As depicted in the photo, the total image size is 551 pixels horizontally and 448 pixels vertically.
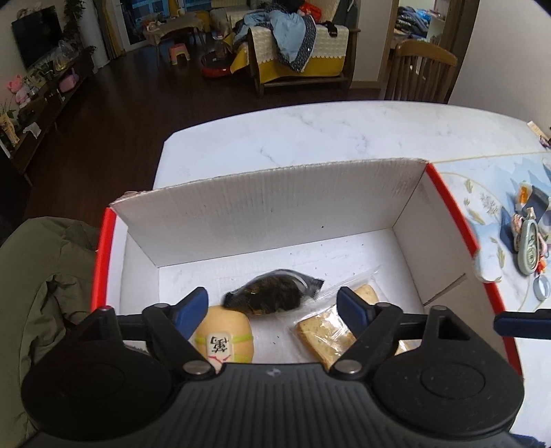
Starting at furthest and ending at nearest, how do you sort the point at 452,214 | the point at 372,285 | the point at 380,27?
the point at 380,27
the point at 372,285
the point at 452,214

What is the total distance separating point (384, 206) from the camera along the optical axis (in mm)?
245

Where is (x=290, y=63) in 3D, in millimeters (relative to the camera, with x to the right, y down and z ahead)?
(112, -1072, 1416)

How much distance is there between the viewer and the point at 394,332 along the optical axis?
0.268 feet

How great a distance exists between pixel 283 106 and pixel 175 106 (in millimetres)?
860

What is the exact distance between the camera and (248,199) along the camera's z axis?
205mm

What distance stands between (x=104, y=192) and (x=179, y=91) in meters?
1.170

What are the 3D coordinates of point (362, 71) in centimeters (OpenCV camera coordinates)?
(73.6, -129.6, 173.8)

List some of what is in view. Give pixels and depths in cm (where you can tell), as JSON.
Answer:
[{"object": "green keychain charm", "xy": [530, 246]}, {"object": "black snack packet", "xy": [275, 293], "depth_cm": 19.6}, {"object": "marble table", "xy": [310, 131], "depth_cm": 38.8}, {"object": "mahjong tile", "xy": [226, 336], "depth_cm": 17.9}, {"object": "olive jacket", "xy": [45, 282]}, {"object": "wooden chair", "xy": [419, 72], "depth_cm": 91.9}]

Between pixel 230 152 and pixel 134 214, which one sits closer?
pixel 134 214

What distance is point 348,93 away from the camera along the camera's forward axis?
5.864 feet

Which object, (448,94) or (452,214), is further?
(448,94)

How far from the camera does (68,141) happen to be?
1.659 m

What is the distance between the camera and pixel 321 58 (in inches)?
59.43

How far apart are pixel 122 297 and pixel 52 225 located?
0.328m

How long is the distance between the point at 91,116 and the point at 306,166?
263.8 cm

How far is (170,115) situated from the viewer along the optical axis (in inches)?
66.82

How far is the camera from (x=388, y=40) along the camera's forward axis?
60.89 inches
